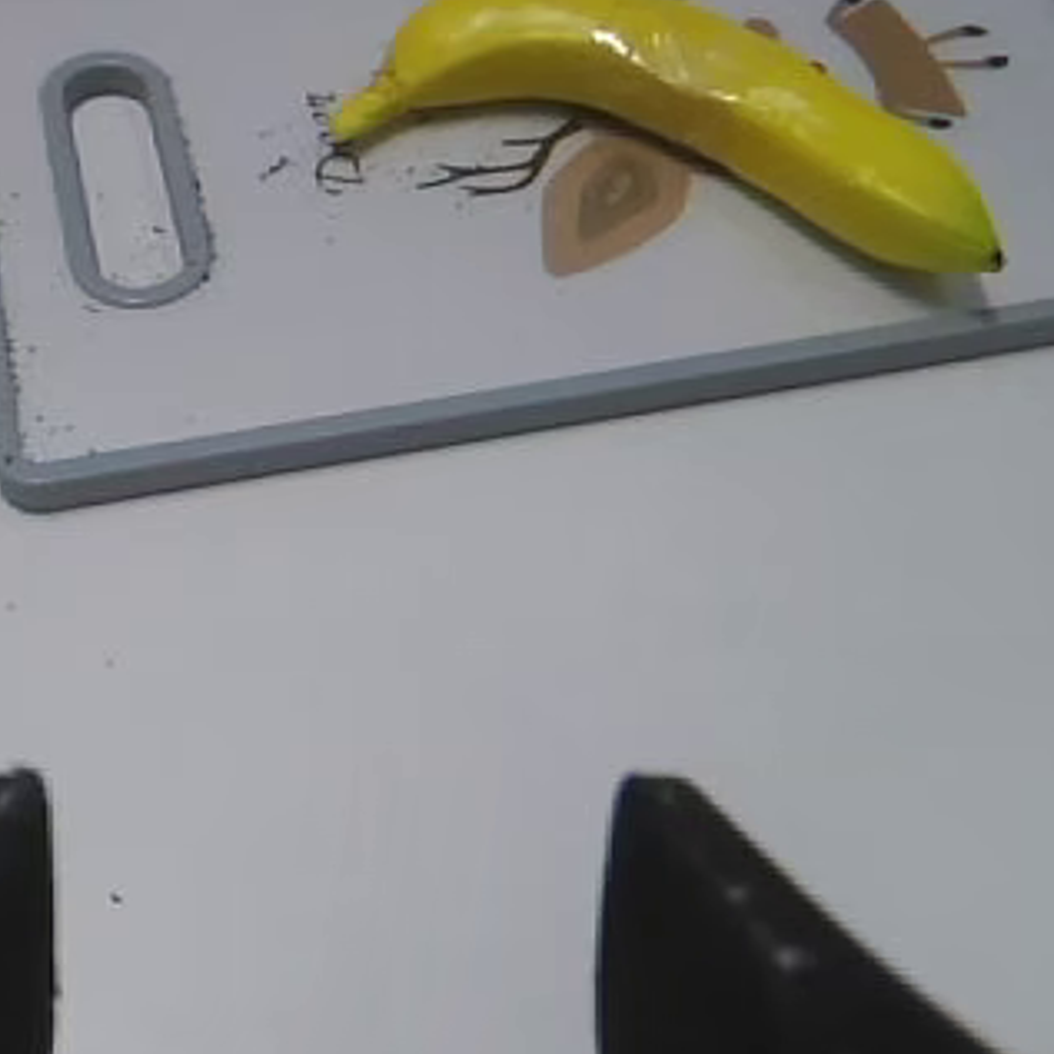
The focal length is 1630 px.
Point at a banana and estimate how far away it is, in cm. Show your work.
Location: (633, 54)
Opposite edges: (393, 44), (965, 169)
Size in pixels = √((965 − 393)² + (169 − 44)²) = 585 px
Actual size ≈ 16.5 cm
Depth = focal length × actual size / size in pixels = 1630 × 16.5 / 585 = 46.0 cm
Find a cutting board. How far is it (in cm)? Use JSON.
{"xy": [211, 297], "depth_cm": 46.4}
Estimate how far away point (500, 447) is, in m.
0.431
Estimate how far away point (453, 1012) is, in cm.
33.8
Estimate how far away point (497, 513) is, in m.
0.418
